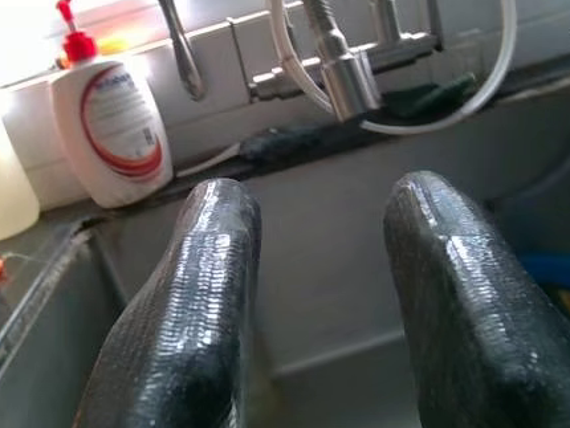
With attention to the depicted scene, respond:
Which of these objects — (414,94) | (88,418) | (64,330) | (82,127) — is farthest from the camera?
(414,94)

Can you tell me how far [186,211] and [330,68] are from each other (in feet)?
0.680

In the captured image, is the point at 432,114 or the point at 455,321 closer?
the point at 455,321

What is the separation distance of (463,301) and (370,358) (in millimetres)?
514

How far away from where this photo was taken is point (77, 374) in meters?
0.390

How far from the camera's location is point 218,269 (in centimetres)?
7.0

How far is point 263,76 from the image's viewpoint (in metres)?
0.477

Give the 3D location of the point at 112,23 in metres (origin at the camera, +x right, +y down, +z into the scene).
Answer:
(-0.179, -0.198, 0.530)

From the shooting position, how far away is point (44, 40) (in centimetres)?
54.0

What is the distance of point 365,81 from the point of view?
0.277 meters

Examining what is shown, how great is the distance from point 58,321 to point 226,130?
0.802 feet

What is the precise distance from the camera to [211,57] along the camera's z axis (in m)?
0.507

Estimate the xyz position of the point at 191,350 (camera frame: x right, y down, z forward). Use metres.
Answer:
(-0.010, 0.015, 0.060)

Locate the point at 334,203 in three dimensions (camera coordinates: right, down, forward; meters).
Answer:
(0.047, -0.011, 0.505)

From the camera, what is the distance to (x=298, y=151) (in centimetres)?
49.1

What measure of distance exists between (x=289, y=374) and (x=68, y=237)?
267mm

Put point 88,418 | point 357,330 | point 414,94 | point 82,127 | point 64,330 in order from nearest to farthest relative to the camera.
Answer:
point 88,418, point 64,330, point 82,127, point 414,94, point 357,330

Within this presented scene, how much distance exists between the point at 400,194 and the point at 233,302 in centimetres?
4.0

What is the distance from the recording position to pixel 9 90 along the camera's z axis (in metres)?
0.496

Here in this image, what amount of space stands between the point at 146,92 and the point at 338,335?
0.315 metres

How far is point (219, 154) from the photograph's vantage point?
528 mm

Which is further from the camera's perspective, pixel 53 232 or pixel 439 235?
pixel 53 232

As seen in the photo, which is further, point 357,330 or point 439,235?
point 357,330
